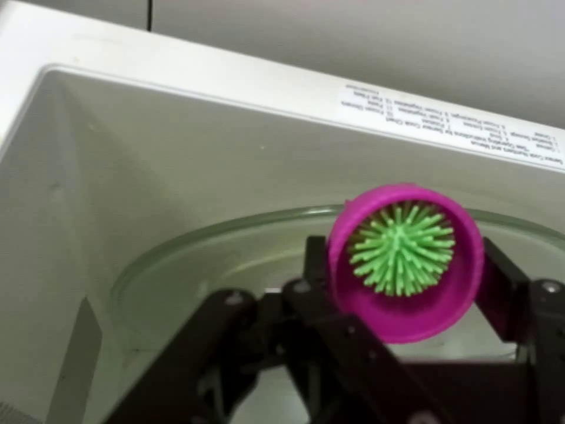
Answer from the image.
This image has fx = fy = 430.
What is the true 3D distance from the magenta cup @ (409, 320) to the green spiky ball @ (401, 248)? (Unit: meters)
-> 0.03 m.
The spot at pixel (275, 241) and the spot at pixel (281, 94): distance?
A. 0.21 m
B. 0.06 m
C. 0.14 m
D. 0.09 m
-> D
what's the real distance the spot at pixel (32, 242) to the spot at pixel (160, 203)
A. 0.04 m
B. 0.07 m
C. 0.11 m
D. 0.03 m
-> B
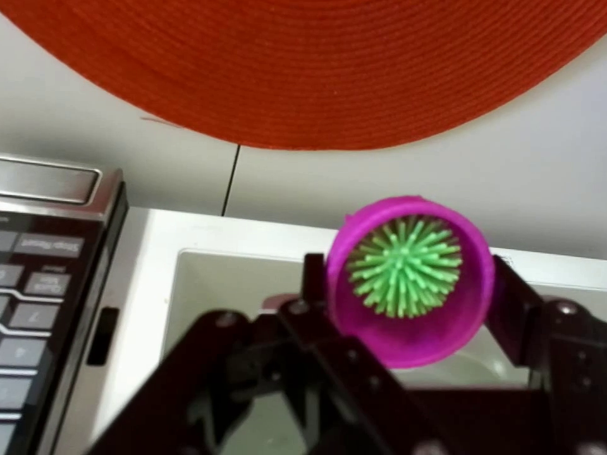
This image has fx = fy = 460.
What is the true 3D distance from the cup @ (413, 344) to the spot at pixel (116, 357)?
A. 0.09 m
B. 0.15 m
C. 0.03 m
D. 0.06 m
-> B
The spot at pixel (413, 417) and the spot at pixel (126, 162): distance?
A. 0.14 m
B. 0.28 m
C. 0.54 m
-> B
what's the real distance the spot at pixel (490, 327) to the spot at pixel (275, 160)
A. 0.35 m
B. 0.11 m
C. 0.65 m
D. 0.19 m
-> D
